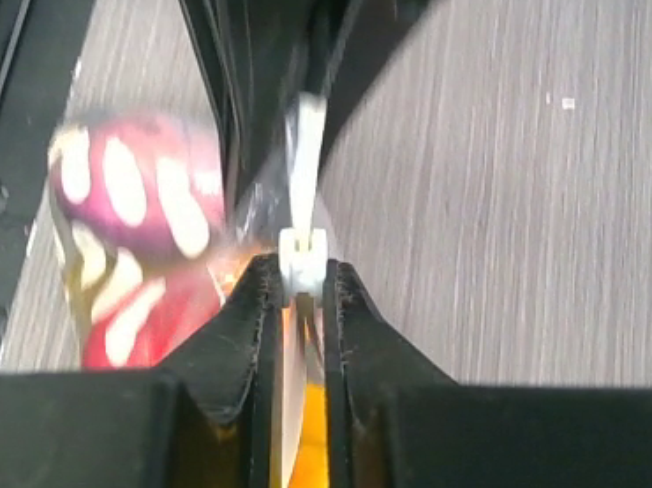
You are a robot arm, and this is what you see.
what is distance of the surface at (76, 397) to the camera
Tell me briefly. 3.5 cm or so.
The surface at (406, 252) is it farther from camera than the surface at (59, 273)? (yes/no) Yes.
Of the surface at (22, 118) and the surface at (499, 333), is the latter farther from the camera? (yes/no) Yes.
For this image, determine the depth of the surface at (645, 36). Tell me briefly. About 53.2 cm from the camera.
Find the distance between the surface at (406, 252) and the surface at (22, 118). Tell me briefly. ~24.6 cm
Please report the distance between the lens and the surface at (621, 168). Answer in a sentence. That's 50.7 cm.
